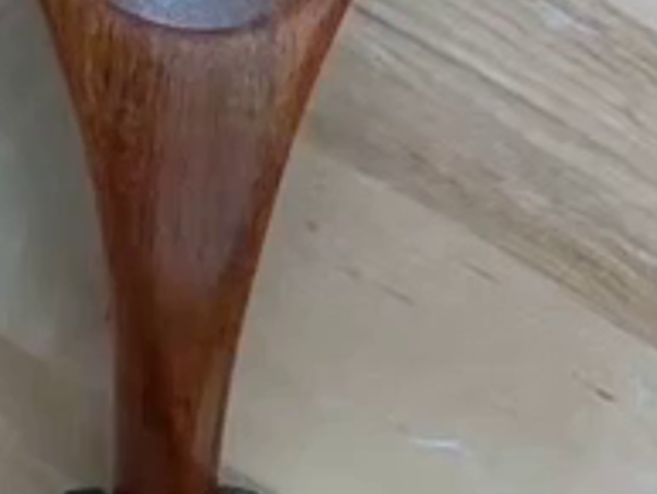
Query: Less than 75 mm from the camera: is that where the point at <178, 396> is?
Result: Nope.
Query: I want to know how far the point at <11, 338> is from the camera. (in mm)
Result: 106
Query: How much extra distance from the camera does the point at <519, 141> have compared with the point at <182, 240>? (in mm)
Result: 23
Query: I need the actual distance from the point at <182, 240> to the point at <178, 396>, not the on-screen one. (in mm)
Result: 14
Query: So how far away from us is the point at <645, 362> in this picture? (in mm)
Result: 123
